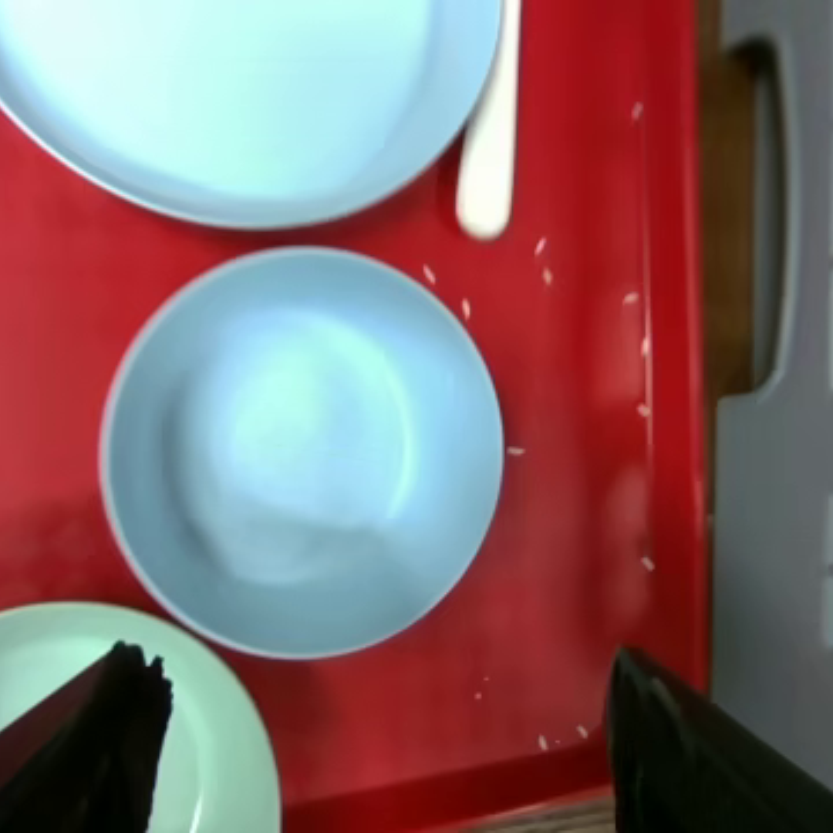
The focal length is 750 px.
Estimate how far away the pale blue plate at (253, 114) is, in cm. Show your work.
True span ≈ 14.8 cm
Edge pixels: (8, 114), (468, 114)
Span in the image = 468 − 8 = 460 px
Depth = focal length × true span / span in the image = 750 × 14.8 / 460 = 24.1 cm
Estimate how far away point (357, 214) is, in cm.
26.9
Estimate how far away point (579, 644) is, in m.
0.302
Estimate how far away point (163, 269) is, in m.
0.250
